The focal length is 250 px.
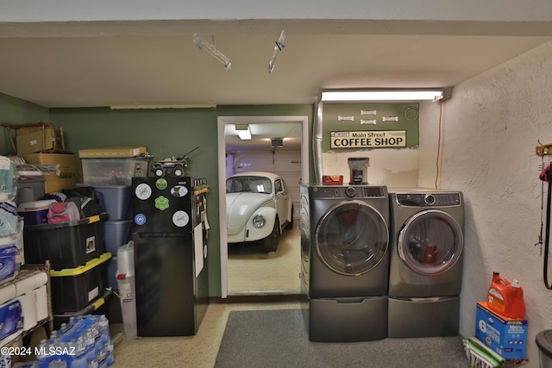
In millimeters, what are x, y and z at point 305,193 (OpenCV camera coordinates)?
(275, 88, 2346)

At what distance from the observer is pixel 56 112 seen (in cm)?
287

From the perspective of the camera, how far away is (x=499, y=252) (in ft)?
6.20

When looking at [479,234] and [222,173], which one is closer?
[479,234]

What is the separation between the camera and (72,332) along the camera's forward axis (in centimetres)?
187

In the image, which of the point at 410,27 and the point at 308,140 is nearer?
the point at 410,27

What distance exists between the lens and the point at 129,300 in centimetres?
231

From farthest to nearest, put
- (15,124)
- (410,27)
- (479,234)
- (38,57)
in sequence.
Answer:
(15,124)
(479,234)
(38,57)
(410,27)

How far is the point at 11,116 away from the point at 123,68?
1.55 meters

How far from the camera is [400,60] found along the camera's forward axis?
5.82 feet

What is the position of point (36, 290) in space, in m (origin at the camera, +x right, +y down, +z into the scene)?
(-1.69, 0.75, 1.79)

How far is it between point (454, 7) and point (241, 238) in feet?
12.6

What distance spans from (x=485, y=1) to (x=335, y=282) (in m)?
1.97

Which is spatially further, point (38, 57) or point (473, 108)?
point (473, 108)

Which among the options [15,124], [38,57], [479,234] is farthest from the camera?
[15,124]

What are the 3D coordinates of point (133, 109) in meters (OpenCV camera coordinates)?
(-1.61, -0.84, 2.87)

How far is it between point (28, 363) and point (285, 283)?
242 centimetres

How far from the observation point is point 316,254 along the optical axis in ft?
7.07

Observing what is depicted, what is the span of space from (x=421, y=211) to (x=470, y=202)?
444 mm

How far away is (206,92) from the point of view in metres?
2.42

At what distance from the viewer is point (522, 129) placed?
171 centimetres

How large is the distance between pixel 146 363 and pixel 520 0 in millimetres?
3104

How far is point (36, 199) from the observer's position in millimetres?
2154
